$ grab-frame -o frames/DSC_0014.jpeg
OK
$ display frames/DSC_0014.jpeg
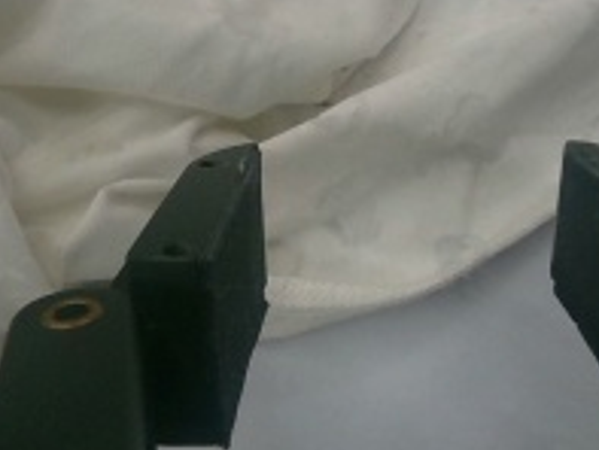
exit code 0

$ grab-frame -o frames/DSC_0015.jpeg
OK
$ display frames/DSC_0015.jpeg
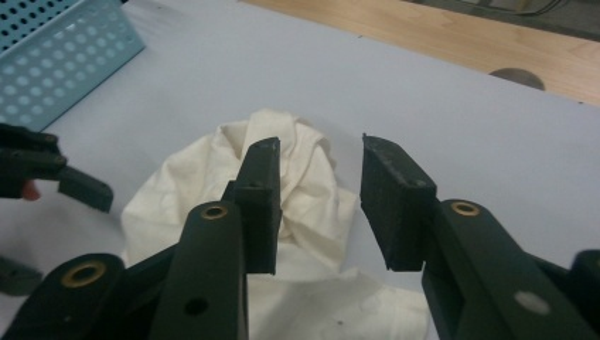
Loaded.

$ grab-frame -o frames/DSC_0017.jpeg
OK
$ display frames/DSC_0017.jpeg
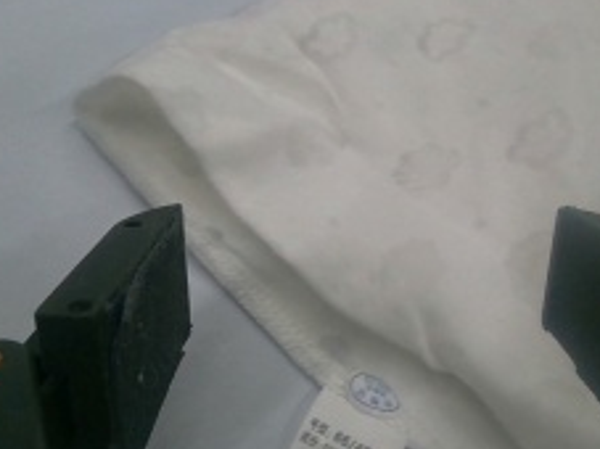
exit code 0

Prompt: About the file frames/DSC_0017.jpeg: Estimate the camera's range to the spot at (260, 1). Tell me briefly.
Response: 0.180 m.

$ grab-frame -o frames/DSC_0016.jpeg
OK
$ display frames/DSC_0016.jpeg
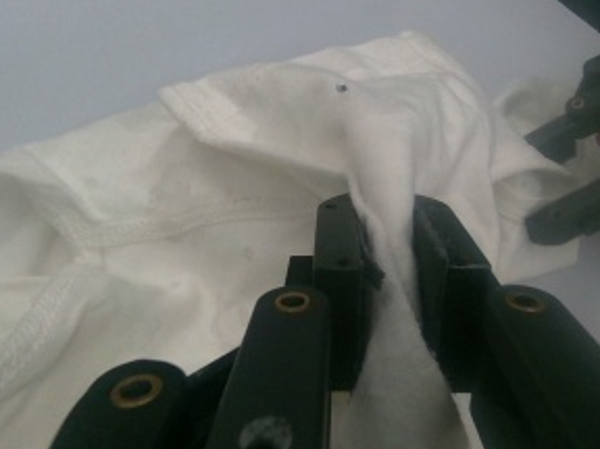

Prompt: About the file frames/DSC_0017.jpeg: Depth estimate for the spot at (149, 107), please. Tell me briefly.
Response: I'd estimate 0.147 m.

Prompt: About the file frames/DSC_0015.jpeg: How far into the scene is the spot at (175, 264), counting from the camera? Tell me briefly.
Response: Roughly 0.058 m from the viewpoint.

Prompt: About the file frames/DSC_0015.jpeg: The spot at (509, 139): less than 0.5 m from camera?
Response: yes

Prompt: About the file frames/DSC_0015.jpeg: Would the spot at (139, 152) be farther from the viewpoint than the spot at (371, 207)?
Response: yes

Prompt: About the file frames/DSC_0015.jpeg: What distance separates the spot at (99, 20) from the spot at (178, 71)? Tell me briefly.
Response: Around 0.104 m, point to point.

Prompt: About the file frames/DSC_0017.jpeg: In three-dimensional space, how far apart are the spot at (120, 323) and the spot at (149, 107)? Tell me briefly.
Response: I get 0.091 m.

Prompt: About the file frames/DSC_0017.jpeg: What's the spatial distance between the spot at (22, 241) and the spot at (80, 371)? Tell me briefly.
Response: Estimated: 0.073 m.

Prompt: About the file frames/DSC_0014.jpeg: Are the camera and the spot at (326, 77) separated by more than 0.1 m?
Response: yes

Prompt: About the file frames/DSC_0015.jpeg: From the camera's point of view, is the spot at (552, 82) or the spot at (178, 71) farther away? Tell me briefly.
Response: Probably the spot at (178, 71).

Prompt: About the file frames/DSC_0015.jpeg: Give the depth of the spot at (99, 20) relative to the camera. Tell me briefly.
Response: The depth is 0.353 m.

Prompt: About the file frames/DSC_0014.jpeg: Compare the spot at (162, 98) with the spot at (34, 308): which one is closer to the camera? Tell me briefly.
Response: The spot at (34, 308), I think.

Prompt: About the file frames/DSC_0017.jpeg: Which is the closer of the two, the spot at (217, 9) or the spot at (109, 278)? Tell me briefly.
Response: Closer: the spot at (109, 278)

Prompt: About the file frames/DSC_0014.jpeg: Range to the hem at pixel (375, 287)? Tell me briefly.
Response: Estimated at 0.156 m.

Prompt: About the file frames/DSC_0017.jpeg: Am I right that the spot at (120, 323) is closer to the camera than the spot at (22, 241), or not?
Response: yes

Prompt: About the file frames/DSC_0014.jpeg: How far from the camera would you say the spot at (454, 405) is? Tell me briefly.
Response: 0.142 m.

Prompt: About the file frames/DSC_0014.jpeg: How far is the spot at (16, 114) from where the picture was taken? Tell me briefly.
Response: Estimated at 0.142 m.

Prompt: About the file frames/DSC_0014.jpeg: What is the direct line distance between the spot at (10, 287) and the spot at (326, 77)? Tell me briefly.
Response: Straight line: 0.084 m.

